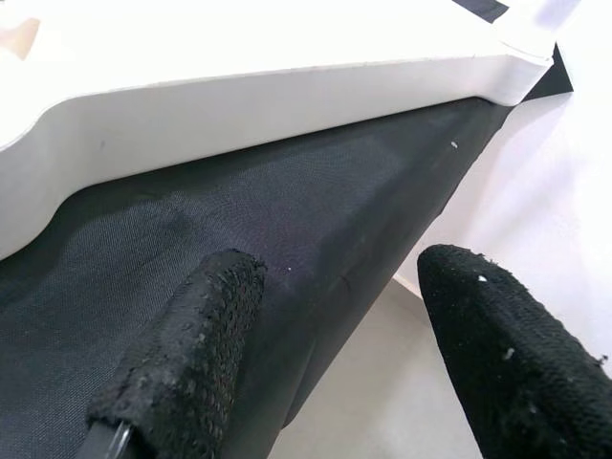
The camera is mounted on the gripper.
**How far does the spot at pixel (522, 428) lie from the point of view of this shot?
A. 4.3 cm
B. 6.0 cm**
B

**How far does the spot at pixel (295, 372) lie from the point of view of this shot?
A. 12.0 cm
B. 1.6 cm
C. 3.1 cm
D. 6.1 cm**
A

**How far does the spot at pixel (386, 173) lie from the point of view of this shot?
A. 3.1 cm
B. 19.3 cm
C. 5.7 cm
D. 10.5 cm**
B

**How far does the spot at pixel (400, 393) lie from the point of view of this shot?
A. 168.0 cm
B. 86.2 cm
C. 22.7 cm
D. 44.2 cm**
B

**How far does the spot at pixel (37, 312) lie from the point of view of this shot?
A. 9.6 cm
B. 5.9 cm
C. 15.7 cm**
A

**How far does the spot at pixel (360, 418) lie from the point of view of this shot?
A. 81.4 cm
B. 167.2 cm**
A

